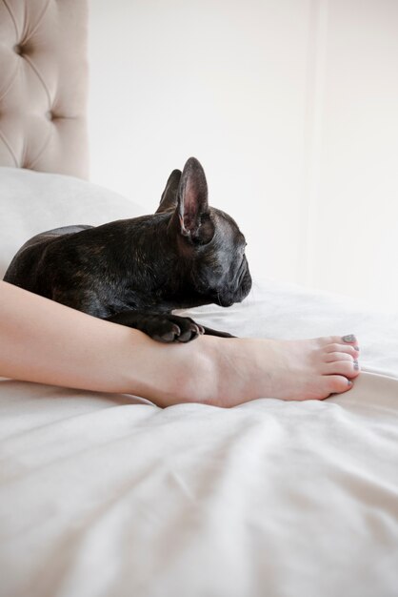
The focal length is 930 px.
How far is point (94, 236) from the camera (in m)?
1.294
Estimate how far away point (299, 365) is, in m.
1.152
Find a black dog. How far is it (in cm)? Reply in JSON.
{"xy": [143, 262], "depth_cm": 126.7}
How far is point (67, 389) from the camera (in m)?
1.050
